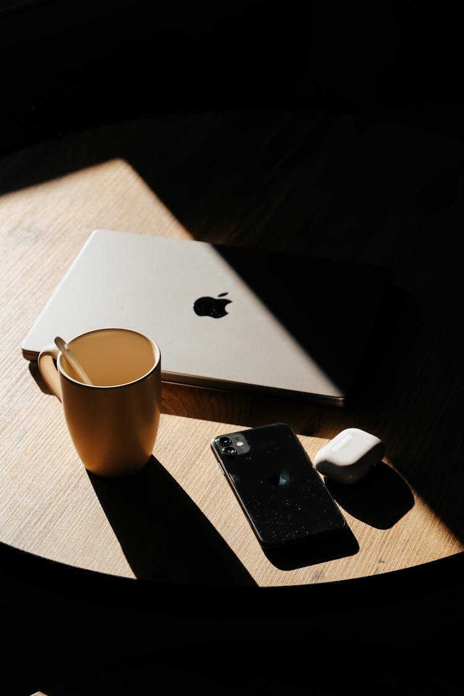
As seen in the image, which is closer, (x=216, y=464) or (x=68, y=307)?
(x=216, y=464)

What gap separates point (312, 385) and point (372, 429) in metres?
0.09

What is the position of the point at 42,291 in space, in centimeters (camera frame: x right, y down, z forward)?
(-27, -8, 108)

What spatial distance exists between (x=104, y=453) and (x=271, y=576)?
0.21 meters

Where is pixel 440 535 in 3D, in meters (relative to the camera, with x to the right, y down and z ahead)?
(0.20, 0.18, 0.75)

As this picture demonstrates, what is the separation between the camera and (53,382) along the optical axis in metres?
0.83

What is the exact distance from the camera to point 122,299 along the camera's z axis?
3.41ft

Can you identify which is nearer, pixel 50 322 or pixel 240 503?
pixel 240 503

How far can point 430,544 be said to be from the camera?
0.74 meters

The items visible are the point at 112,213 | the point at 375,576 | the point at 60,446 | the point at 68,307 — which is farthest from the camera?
the point at 112,213

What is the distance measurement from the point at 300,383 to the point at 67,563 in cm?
34

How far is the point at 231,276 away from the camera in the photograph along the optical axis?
3.47ft

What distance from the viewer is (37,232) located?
120cm

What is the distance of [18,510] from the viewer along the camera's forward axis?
78cm

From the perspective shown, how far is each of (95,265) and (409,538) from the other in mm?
588

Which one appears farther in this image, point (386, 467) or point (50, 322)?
point (50, 322)

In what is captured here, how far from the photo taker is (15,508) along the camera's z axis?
2.57ft

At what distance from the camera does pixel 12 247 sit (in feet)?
3.83

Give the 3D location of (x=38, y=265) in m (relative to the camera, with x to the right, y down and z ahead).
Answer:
(-0.28, -0.12, 1.13)

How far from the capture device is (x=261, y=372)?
0.92m

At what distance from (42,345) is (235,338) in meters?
0.24

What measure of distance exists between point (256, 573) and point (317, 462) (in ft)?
0.48

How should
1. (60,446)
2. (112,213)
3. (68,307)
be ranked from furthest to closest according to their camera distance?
(112,213) > (68,307) > (60,446)
